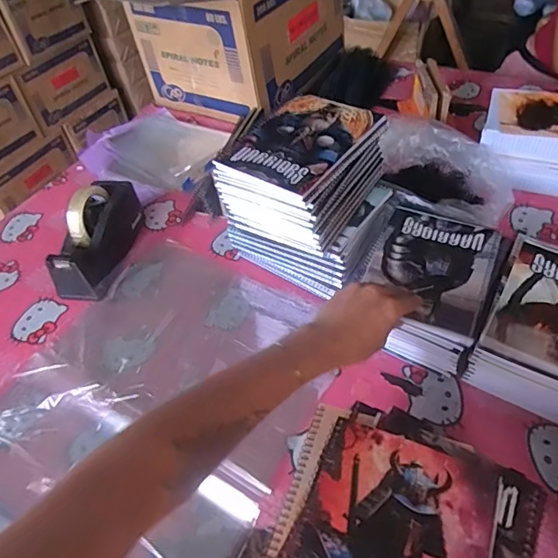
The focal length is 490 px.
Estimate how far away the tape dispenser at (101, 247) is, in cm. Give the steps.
Edge pixels: (118, 181), (72, 300)
Physical size ≈ 21.1 cm
Size in pixels = √((118 - 72)² + (300 - 181)²) = 128 px
Depth = focal length · physical size / size in pixels = 490 · 21.1 / 128 = 80.8 cm
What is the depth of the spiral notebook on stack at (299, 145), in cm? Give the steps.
Edge pixels: (214, 180), (384, 122)
Physical size ≈ 24.6 cm
Size in pixels = √((384 - 214)² + (180 - 122)²) = 180 px
Depth = focal length · physical size / size in pixels = 490 · 24.6 / 180 = 67.0 cm
